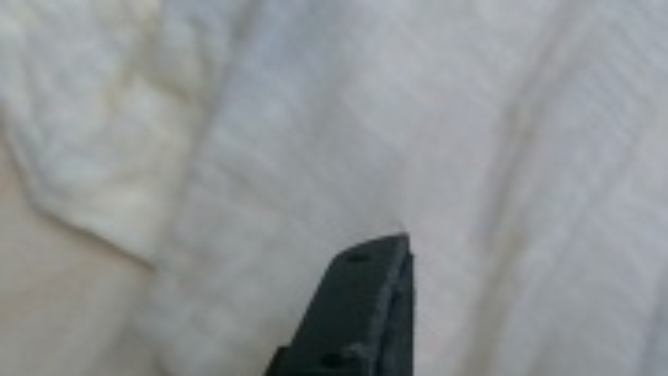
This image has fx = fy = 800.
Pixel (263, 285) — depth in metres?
0.169 meters.

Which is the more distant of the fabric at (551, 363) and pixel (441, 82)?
Pixel (441, 82).

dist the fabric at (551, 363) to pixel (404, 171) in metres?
0.055 meters.

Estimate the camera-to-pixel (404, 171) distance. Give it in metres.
0.183 meters.

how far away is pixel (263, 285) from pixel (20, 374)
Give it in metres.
0.047 meters.

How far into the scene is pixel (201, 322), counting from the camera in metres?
0.165 meters.

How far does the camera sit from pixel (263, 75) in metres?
0.199 meters.

